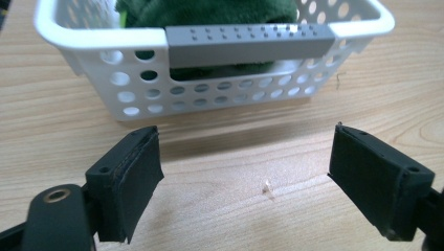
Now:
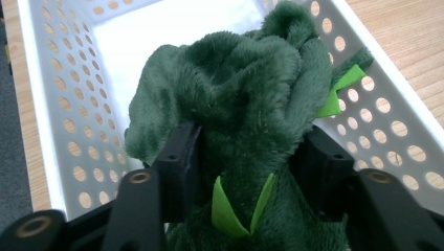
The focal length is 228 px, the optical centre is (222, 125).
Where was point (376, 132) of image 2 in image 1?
[319, 16]
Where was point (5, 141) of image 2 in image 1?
out of view
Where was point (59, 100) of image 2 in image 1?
out of view
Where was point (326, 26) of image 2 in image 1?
out of view
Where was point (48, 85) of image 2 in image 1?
out of view
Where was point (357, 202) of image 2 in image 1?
on the gripper
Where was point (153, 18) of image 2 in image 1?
out of view
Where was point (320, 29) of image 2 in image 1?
out of view
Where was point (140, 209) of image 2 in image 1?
on the gripper
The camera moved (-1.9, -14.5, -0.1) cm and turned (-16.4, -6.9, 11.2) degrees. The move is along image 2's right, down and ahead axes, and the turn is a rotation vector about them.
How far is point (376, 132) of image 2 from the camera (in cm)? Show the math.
Same point in image 1: (319, 16)
Lens distortion: small
Without the rotation = (319, 16) rotated by (16.4, 6.9, -11.2) degrees = (343, -119)
Shift in y = -119 − 132 = -251 px
Pixels from centre = -119 − 125 = -244 px
Depth = (focal length × move down − pixels from centre × move ahead) / shift = (228 × (-14.5) − (-244) × (-0.1)) / (-251) = (-3306 − 24.4) / (-251) = -3330.4 / (-251) = 13.3 cm
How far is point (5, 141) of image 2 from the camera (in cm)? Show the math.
Same point in image 1: out of view, so can't triangulate
Depth ≈ 84.6 cm
